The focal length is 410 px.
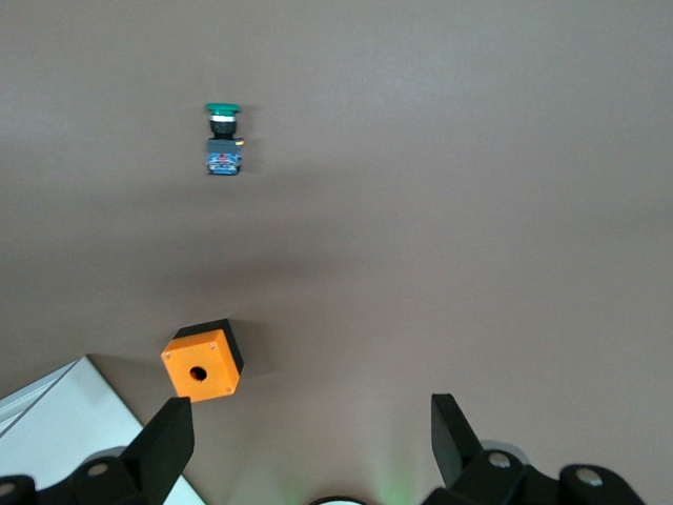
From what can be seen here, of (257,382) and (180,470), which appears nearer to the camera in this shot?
(180,470)

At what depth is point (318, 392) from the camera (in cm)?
59.0

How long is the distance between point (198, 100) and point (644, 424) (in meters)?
0.778

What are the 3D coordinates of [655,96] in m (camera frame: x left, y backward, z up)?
(-0.368, -0.469, 0.184)

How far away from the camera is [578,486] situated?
9.2 centimetres

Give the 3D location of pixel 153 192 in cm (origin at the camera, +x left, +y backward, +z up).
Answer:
(22.8, -49.8, 7.6)

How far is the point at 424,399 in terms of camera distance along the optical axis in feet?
1.954

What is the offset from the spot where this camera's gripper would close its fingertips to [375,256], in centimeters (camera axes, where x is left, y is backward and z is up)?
(-5.8, -36.2, 5.7)

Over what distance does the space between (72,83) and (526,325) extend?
2.106 feet

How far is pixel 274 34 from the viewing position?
0.445 m

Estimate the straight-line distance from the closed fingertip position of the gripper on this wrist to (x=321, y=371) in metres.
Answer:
0.429

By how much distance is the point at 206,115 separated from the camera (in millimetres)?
471

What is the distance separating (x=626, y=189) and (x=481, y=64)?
0.796 ft

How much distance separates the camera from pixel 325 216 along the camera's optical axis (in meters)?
0.509

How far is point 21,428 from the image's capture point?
0.432m

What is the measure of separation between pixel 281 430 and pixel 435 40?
56.3 cm

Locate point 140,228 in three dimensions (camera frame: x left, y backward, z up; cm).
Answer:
(25.1, -51.2, 3.2)

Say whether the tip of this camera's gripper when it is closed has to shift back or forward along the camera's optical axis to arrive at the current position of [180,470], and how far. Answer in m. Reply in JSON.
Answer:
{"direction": "back", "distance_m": 0.028}

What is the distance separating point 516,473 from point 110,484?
9.9cm

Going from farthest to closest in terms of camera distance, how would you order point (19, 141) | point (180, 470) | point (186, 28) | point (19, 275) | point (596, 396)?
point (596, 396)
point (19, 275)
point (19, 141)
point (186, 28)
point (180, 470)

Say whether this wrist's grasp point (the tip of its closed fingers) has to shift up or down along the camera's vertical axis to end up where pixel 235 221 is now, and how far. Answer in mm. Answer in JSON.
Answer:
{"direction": "up", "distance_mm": 101}

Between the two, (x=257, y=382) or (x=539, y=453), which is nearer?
(x=257, y=382)

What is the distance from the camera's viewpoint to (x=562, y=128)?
1.572ft

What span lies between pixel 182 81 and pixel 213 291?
259 millimetres

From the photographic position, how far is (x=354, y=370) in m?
0.579

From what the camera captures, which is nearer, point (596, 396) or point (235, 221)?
point (235, 221)

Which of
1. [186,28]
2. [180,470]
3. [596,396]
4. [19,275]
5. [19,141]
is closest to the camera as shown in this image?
[180,470]
